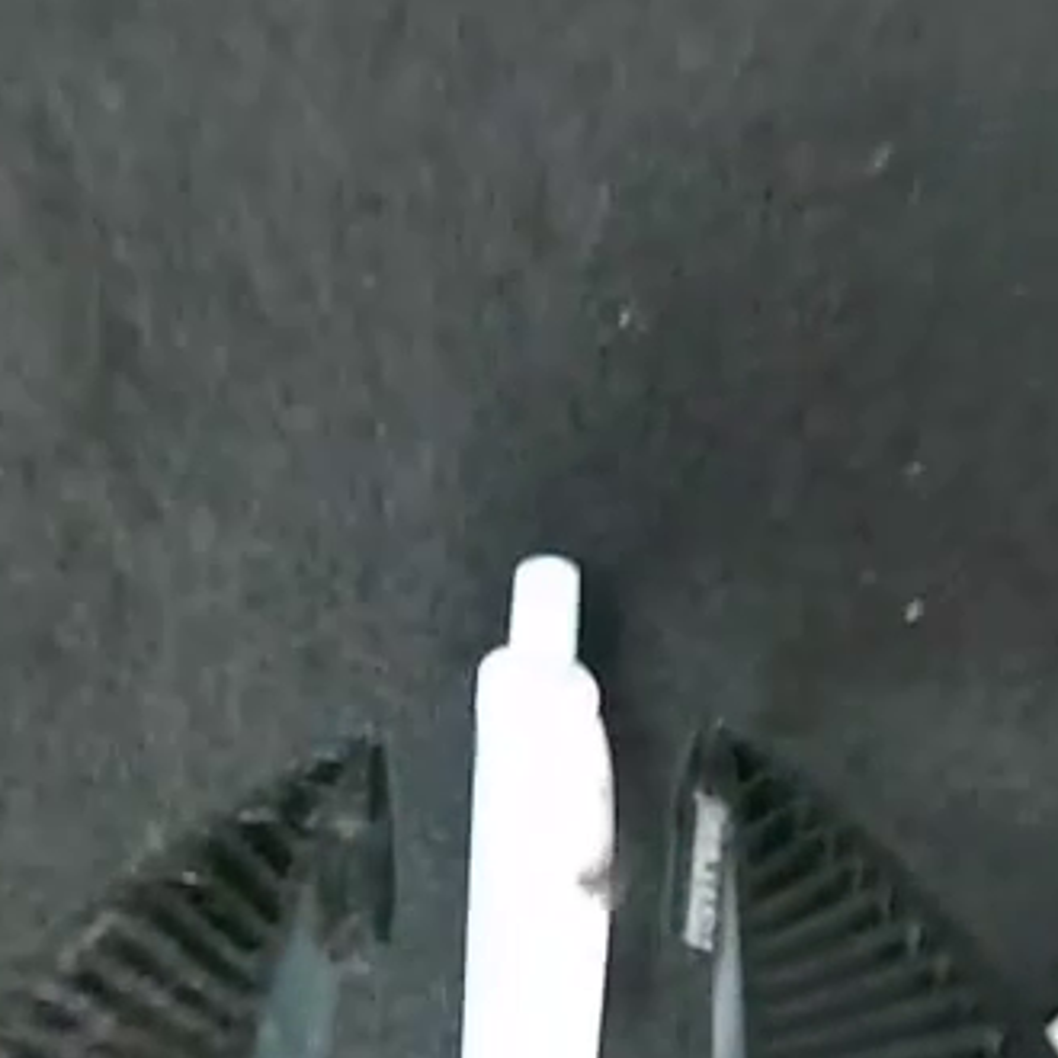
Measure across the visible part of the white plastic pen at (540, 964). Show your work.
True size ≈ 1.2 cm
Edges: (466, 961), (604, 968)
Apparent size = √((604 − 466)² + (968 − 961)²) = 138 px
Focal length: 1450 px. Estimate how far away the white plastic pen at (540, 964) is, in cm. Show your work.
Distance = focal length × true size / apparent size = 1450 × 1.2 / 138 = 12.6 cm
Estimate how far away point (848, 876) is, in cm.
11.0
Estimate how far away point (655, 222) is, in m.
0.121
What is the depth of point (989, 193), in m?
0.119
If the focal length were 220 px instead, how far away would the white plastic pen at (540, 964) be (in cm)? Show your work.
Distance = focal length × true size / apparent size = 220 × 1.2 / 138 = 1.9 cm
